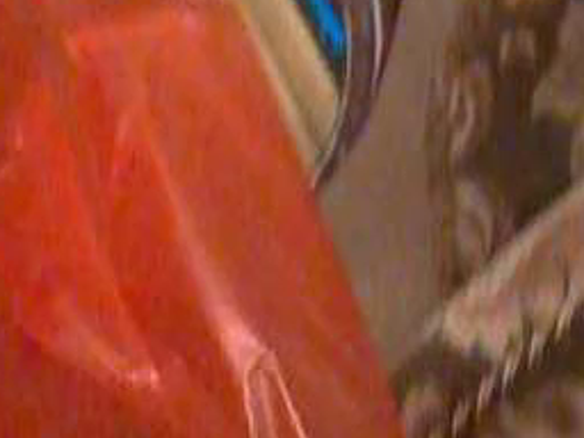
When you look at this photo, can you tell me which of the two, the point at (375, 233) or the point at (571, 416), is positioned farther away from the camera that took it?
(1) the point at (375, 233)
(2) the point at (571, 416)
1
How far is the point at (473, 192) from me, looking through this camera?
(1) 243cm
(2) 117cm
2
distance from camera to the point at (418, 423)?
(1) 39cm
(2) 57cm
2
